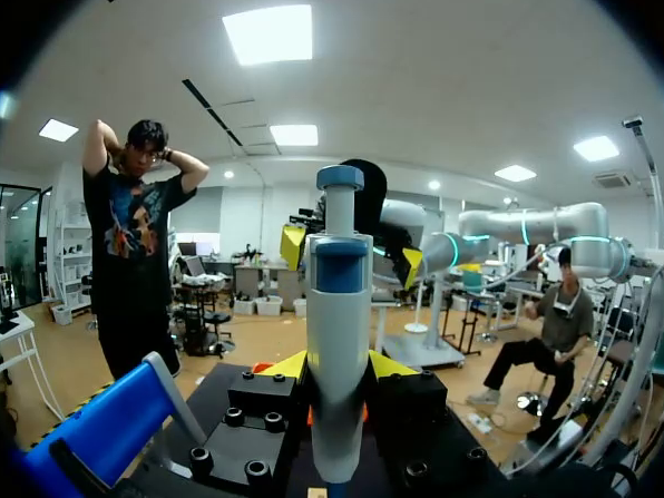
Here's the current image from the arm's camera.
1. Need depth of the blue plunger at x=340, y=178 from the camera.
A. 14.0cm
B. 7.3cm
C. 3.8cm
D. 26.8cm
B
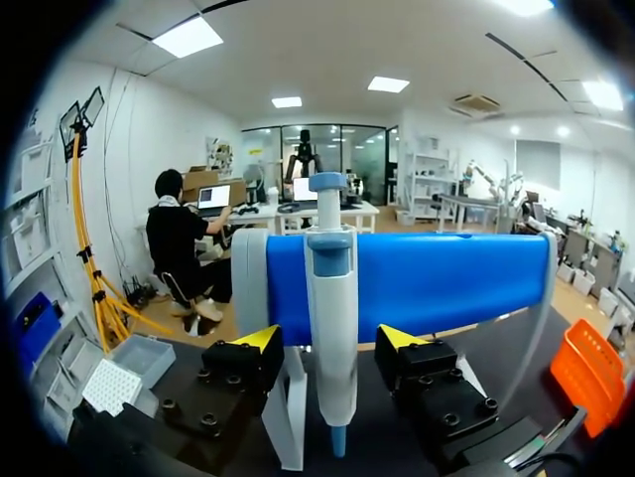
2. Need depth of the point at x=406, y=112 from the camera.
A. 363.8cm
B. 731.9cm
A
